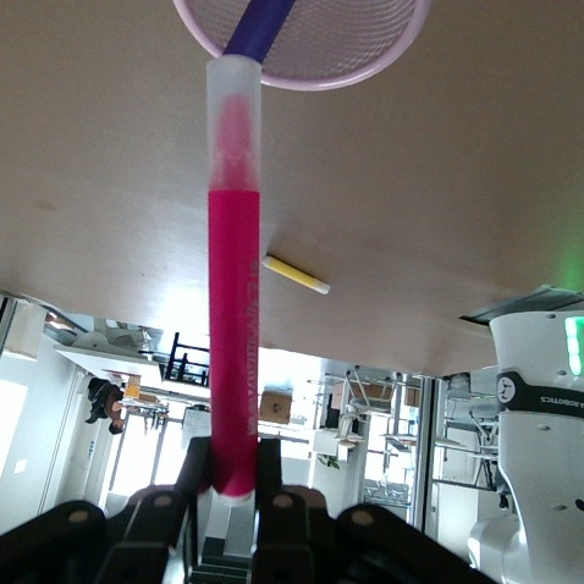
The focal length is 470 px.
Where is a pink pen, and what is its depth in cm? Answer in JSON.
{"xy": [232, 73], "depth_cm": 12.4}
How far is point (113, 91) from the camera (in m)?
0.378
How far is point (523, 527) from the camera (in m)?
0.639
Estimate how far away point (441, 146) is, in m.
0.379
